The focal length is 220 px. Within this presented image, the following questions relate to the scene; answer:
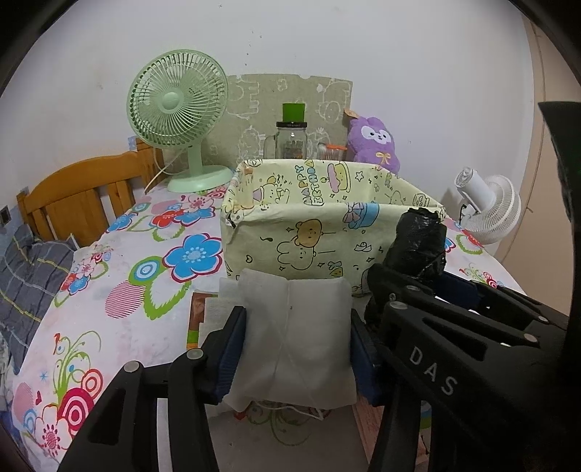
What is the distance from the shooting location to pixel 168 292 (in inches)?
8.36

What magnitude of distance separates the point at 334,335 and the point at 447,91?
899 mm

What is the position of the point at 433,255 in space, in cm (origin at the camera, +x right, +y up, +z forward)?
(9.1, -0.1, 12.6)

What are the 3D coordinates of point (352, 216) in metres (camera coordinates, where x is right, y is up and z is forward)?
(0.044, 0.028, 0.160)

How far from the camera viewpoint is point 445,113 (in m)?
0.539

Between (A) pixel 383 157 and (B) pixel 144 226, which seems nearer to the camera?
(B) pixel 144 226

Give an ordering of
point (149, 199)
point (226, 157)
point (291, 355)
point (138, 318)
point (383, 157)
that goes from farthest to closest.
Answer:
point (226, 157), point (383, 157), point (149, 199), point (138, 318), point (291, 355)

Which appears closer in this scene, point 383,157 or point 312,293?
point 312,293

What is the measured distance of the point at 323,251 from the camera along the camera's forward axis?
0.177m

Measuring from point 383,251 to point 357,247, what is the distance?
0.028m

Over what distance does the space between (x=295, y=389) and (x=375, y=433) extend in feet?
0.232

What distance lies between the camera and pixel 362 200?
1.020 ft

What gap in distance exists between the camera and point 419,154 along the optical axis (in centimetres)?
63.7

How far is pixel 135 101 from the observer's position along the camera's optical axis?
0.280 metres

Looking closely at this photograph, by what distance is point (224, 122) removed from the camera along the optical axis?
1.740 ft

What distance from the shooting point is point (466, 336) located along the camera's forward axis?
5.1 centimetres

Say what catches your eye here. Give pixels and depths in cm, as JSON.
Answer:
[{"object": "fabric bin", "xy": [327, 232], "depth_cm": 16.7}, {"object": "bench", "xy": [120, 290], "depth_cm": 20.5}, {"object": "white cloth pack", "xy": [294, 326], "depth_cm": 10.3}]

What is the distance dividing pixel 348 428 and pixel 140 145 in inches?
29.17
